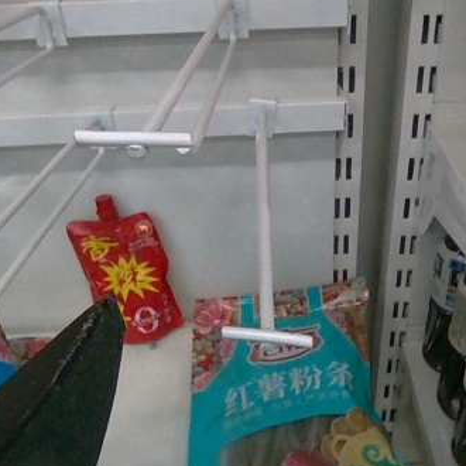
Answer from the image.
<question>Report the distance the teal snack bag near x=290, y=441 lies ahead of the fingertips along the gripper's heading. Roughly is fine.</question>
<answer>Around 23 cm forward.</answer>
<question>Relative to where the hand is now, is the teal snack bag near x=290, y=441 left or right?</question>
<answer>Left, no doubt.</answer>
